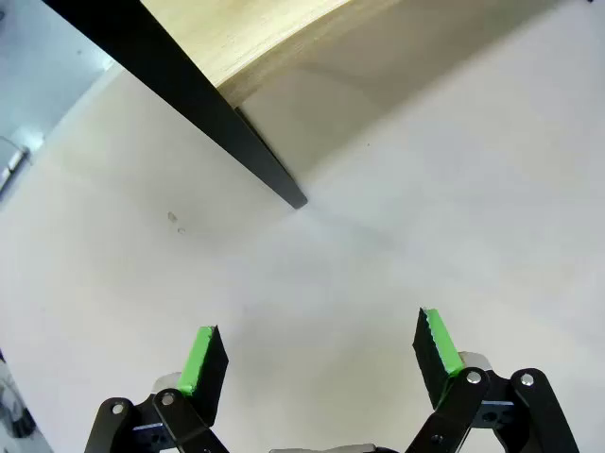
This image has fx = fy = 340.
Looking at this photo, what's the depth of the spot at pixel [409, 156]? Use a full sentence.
Measured from the camera, the spot at pixel [409, 156] is 23.5 cm away.
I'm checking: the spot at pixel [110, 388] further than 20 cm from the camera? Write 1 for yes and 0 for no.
1
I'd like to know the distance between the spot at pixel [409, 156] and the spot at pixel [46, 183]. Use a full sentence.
A straight line from the spot at pixel [409, 156] to the spot at pixel [46, 183] would be 34.0 cm long.
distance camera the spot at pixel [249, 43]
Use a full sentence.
The distance from the camera to the spot at pixel [249, 43] is 25.7 cm.
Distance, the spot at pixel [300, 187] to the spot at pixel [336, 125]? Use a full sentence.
A straight line from the spot at pixel [300, 187] to the spot at pixel [336, 125] would be 5.4 cm long.
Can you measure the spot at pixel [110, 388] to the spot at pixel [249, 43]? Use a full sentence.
The straight-line distance between the spot at pixel [110, 388] and the spot at pixel [249, 43] is 32.4 cm.
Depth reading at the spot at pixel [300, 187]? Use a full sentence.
In this image, the depth of the spot at pixel [300, 187] is roughly 24.3 cm.
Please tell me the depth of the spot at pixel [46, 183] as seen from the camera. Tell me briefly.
The depth of the spot at pixel [46, 183] is 27.8 cm.
